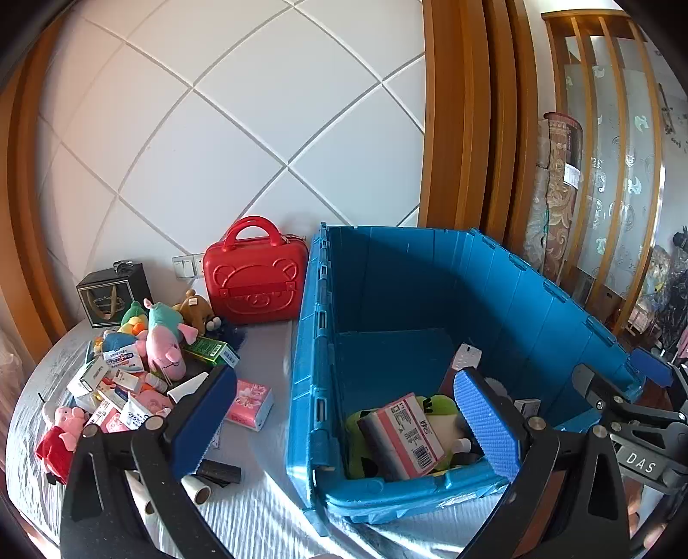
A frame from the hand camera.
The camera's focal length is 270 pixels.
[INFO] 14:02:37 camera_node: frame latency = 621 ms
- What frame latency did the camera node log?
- The camera node logged a frame latency of 621 ms.
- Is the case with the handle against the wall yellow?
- No, it's red.
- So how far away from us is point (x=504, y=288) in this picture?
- Around 0.473 metres.
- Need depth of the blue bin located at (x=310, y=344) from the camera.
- About 0.231 metres from the camera.
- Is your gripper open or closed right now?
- It's open.
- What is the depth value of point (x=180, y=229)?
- About 0.721 metres from the camera.
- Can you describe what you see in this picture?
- A gripper is held over a silvery surface with a pile of plush toys and small boxes on the left, a large blue bin holding a few items on the right, and a red case by a white tiled wall.
